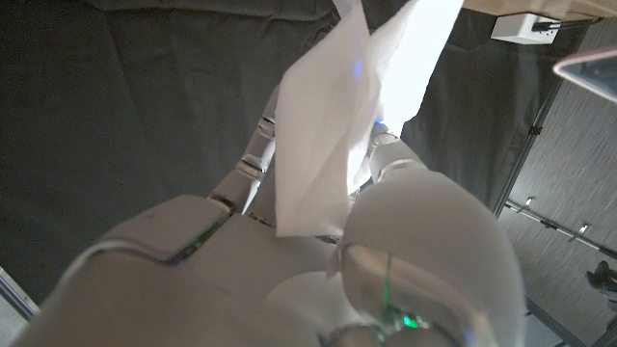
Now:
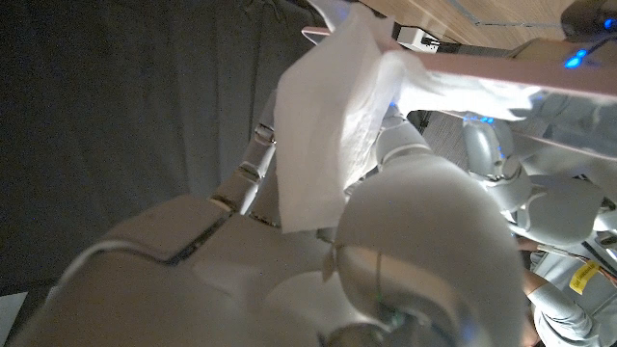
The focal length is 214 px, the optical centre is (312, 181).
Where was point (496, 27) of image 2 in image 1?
out of view
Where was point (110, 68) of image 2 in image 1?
[192, 130]
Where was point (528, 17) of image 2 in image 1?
out of view
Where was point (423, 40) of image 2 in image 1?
[536, 27]
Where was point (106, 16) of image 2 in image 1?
[188, 85]
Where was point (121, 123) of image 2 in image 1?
[202, 177]
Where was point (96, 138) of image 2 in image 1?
[183, 193]
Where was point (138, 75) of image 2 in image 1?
[214, 132]
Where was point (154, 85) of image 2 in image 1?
[228, 138]
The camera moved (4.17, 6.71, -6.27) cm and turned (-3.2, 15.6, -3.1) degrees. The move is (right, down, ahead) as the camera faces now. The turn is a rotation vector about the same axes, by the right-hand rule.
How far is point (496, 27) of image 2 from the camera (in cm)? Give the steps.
In image 1: out of view, so can't triangulate
Depth by eye ≈ 47.5 cm
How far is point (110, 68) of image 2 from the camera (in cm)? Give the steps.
In image 1: (192, 130)
Lens distortion: small, but non-square pixels can throw off triangulation
Depth by eye ≈ 42.3 cm
